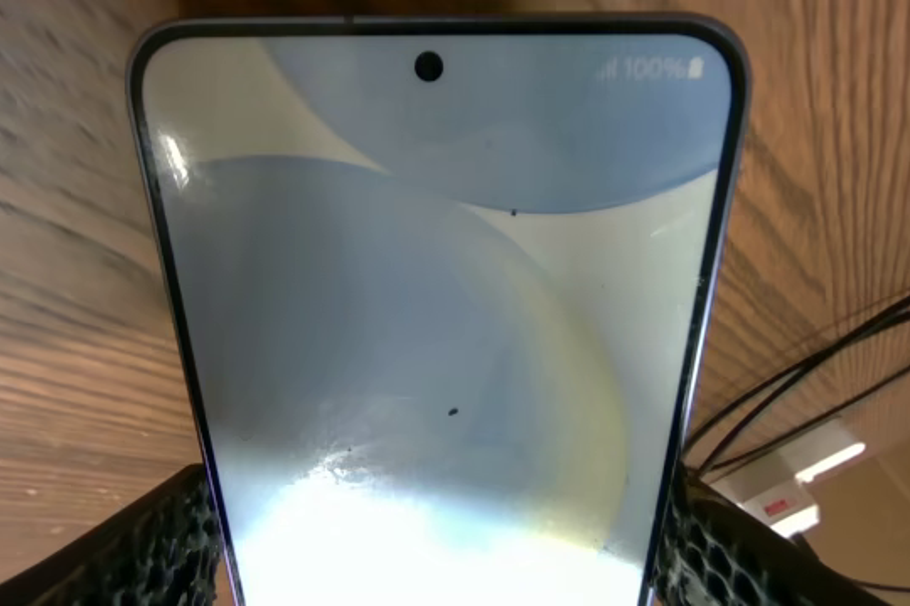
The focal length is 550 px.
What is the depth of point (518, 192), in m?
0.069
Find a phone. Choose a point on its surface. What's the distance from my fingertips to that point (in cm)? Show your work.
Where the fingertips would meet: at (444, 497), depth ≈ 9.5 cm
Phone: at (438, 184), depth ≈ 7.0 cm
Ahead = object depth − fingertip depth = 7.0 − 9.5 = -2.5 cm
Right of the fingertips ≈ 0.0 cm
Down from the fingertips ≈ -4.9 cm
Total distance = √(ahead² + right² + down²) = √((-2.5)² + 0.0² + (-4.9)²) = 5.5 cm
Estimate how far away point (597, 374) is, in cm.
7.9
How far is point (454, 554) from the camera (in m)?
0.093
